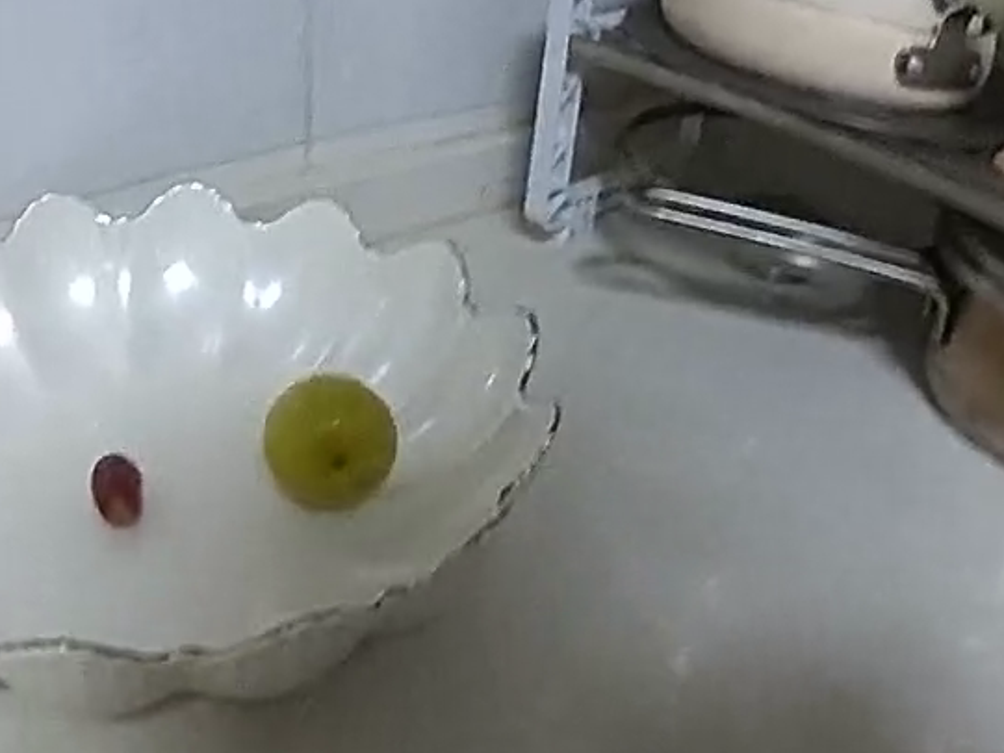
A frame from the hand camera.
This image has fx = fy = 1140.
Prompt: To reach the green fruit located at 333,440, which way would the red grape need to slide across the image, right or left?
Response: right

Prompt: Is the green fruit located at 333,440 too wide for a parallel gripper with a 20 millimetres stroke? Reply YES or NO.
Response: YES

